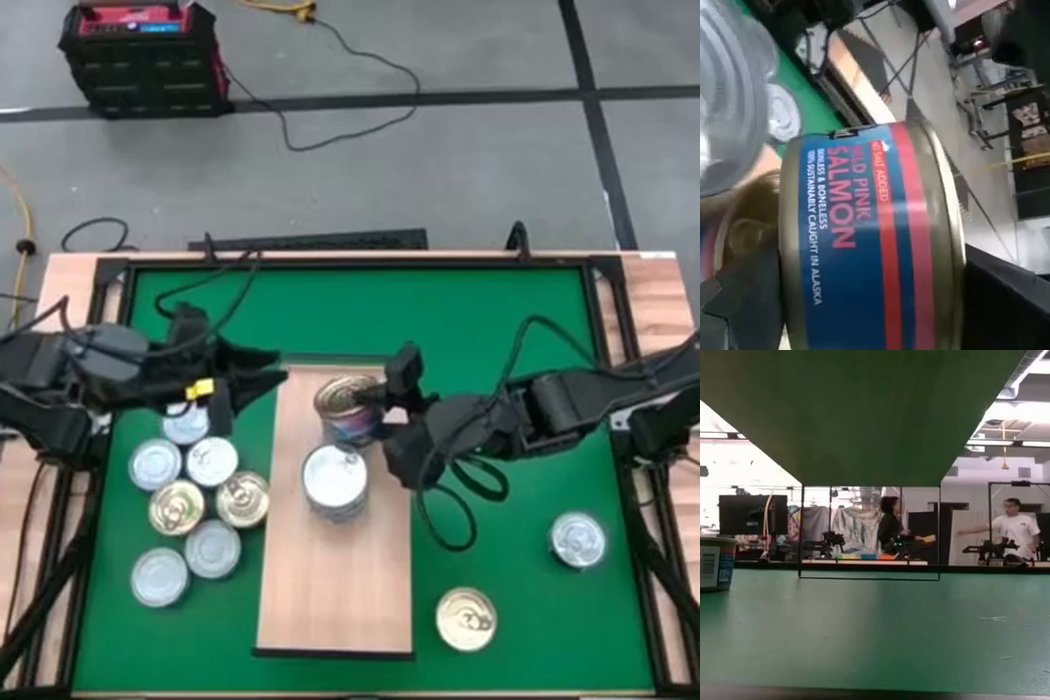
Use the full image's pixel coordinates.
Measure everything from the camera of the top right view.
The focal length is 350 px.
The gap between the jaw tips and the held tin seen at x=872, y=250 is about 26 millimetres.
